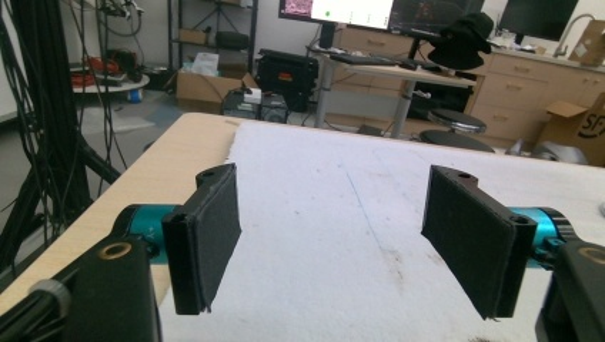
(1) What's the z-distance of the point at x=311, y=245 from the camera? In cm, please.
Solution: 22.5 centimeters
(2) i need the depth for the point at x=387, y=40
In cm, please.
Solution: 243.0 centimeters
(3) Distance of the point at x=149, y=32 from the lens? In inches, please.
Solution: 105.6 inches
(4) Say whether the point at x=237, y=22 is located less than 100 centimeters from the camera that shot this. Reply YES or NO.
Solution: NO
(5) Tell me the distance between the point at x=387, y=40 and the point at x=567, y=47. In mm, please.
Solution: 1973 millimeters
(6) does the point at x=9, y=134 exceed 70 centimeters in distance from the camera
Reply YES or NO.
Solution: YES
